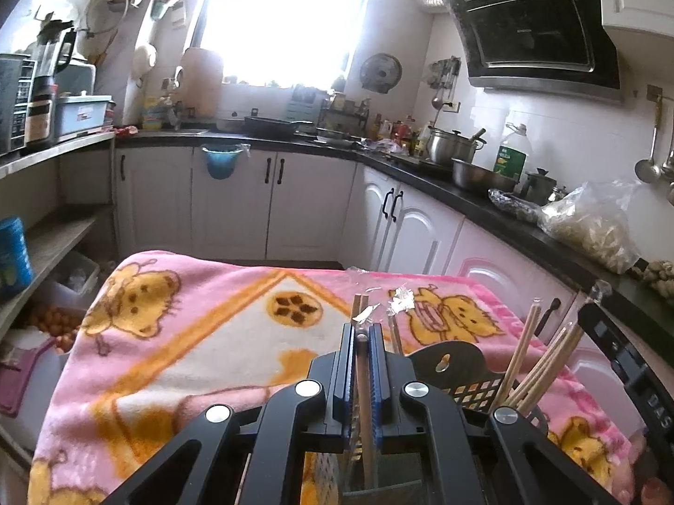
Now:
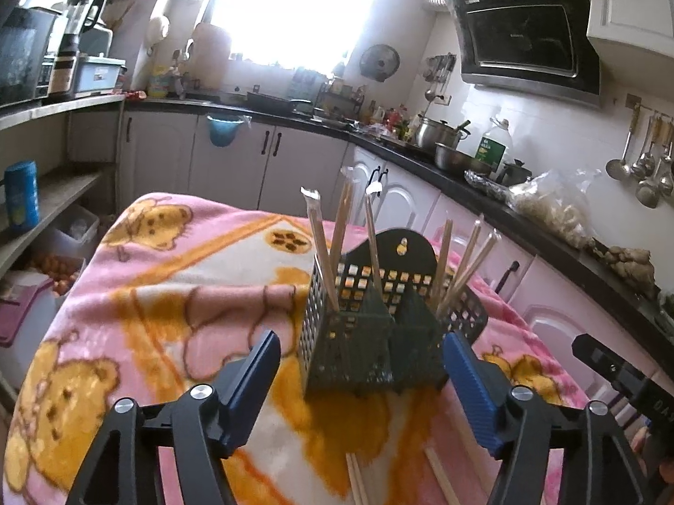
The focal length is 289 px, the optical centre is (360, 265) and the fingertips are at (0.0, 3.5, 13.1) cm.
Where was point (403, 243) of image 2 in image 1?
[445, 359]
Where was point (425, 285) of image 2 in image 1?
[485, 389]
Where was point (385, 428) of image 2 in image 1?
out of view
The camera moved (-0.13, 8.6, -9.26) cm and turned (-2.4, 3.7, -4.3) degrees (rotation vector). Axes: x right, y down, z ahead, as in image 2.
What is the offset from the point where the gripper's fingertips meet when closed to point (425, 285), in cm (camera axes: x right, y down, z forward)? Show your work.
Match in image 1: (485, 389)
Lens distortion: too large to triangulate
Estimated depth ~ 32.5 cm
Right of the camera ~ 7.5 cm
Down from the camera ~ 2.3 cm
From the fingertips = (right, down, depth) - fingertips = (7.5, 2.3, 32.5) - (0.0, 3.5, 13.1) = (7.5, -1.2, 19.4) cm
Between the fingers? no
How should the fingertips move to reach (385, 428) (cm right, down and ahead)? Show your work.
Match in image 1: out of view, so can't triangulate
Estimated depth ~ 25.6 cm
Right of the camera ~ 2.4 cm
Down from the camera ~ 16.4 cm
From the fingertips = (right, down, depth) - fingertips = (2.4, 16.4, 25.6) - (0.0, 3.5, 13.1) = (2.4, 12.9, 12.5) cm
Between the fingers? no
